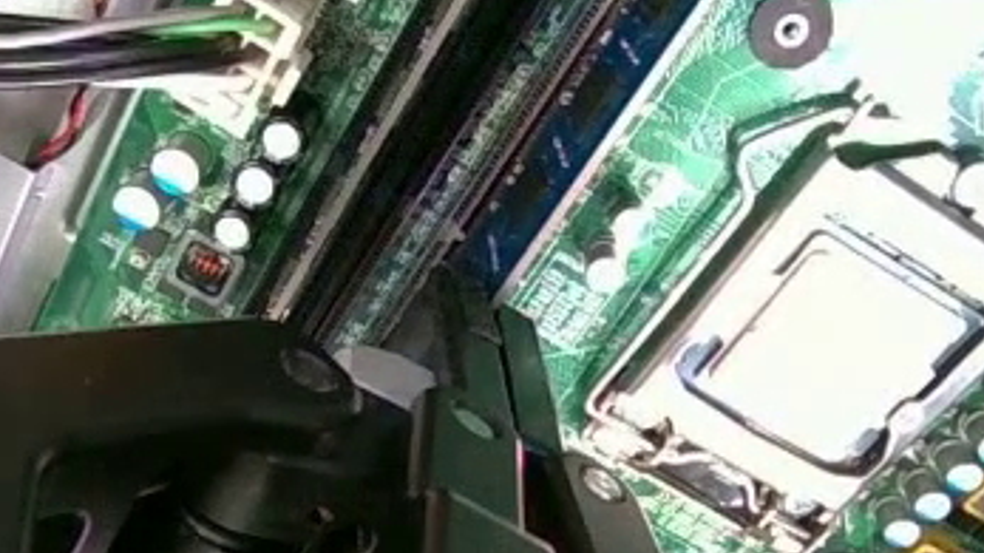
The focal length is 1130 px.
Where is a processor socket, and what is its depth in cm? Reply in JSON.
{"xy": [849, 307], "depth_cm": 18.0}
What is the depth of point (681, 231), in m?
0.182
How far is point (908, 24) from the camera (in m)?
0.161
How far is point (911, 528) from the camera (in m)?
0.199
